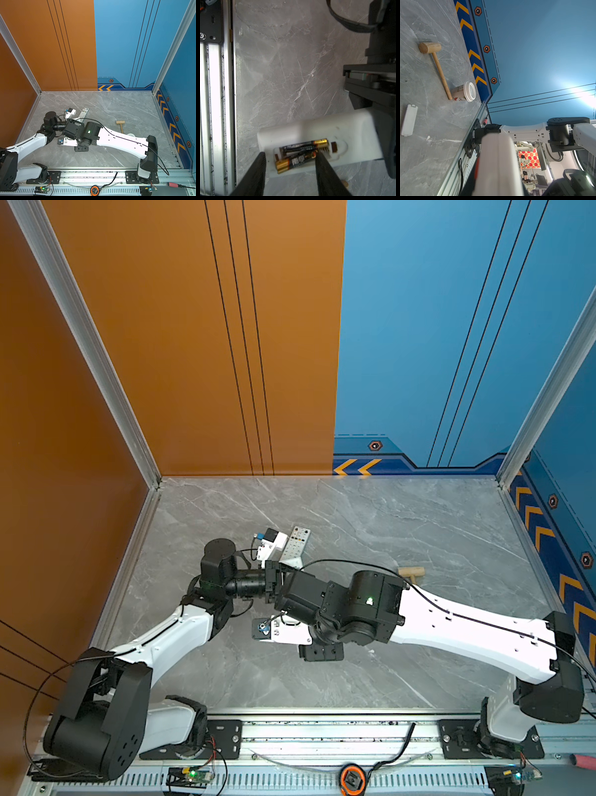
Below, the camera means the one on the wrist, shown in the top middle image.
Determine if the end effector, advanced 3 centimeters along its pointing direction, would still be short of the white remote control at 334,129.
No.
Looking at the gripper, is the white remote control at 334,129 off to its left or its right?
Right.
